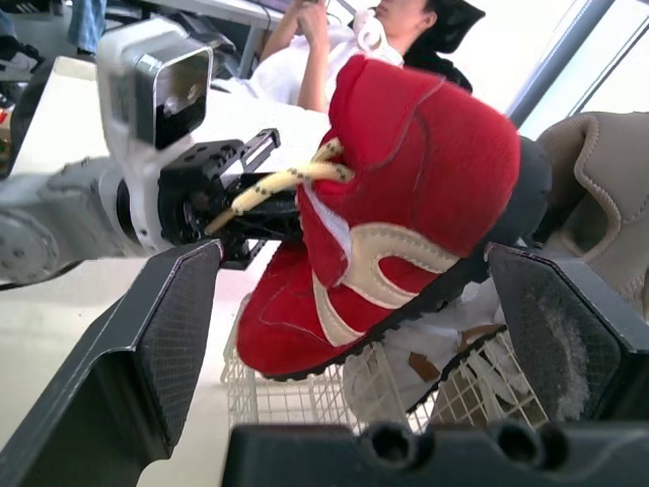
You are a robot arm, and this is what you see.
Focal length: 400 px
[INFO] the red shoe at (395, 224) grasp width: 6 cm.
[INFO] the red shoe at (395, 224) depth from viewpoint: 11 cm.
